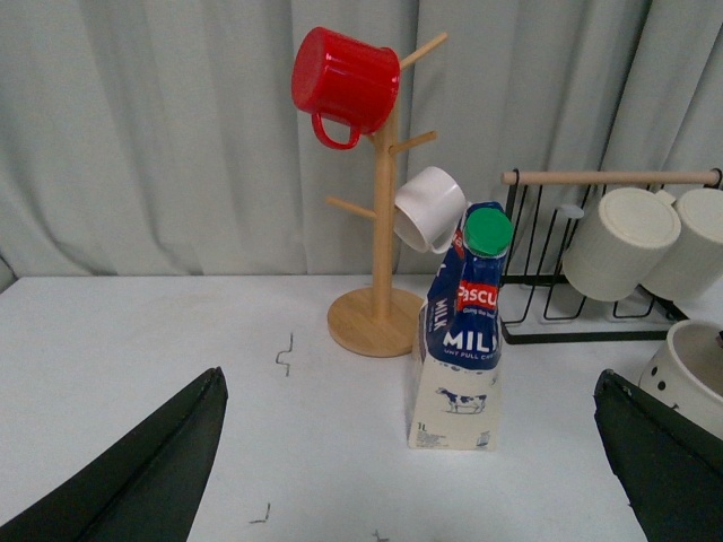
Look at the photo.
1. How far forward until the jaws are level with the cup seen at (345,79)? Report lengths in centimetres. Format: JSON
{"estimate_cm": 30.7}
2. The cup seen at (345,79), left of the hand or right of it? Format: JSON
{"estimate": "left"}
